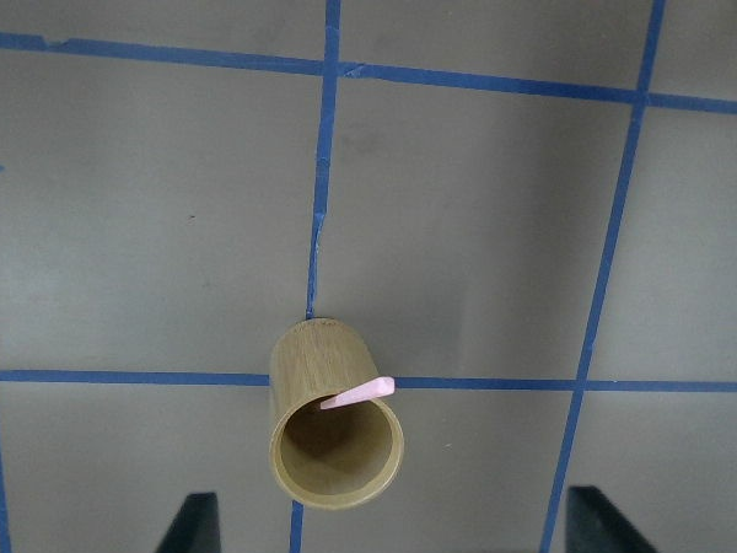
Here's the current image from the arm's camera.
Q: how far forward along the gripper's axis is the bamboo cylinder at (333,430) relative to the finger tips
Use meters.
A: Estimated 0.264 m.
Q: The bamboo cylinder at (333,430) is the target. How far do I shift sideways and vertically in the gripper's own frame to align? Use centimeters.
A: It's 2.3 cm to the left and 7.4 cm down.
